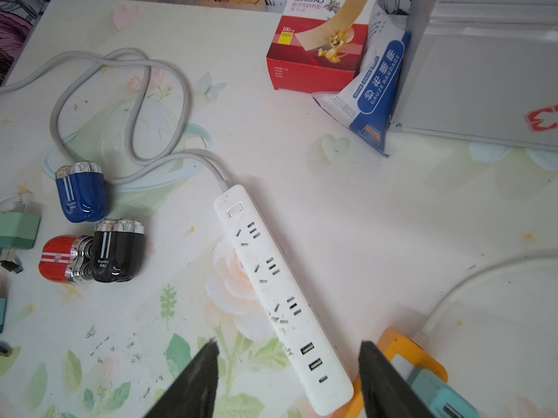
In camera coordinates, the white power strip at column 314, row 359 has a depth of 21.4cm.
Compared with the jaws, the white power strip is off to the right.
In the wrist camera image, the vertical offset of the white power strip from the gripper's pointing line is 11.5cm down.
